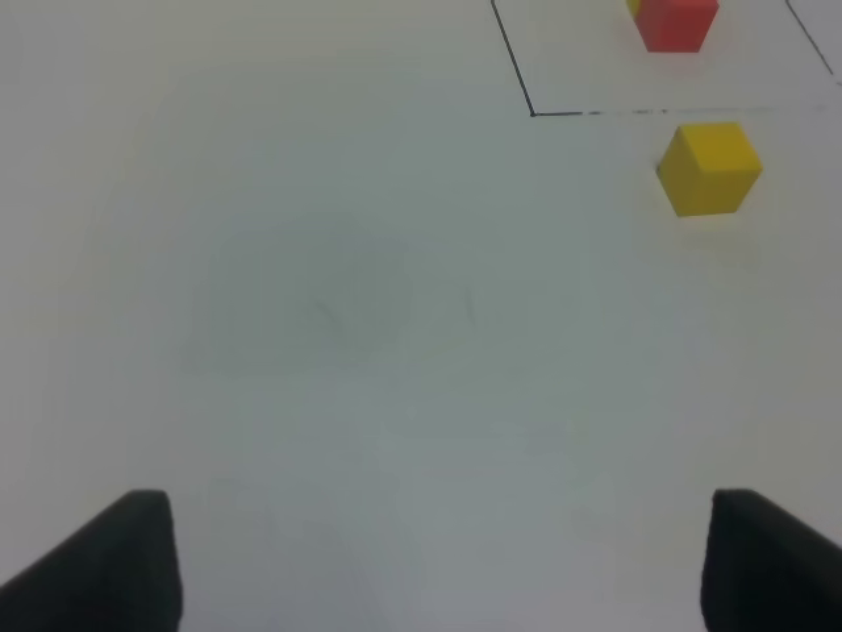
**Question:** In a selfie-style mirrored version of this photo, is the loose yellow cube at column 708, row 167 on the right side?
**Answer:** no

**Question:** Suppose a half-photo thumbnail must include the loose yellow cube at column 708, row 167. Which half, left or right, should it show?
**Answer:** right

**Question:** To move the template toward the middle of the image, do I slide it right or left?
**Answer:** left

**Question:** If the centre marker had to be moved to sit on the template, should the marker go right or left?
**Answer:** right

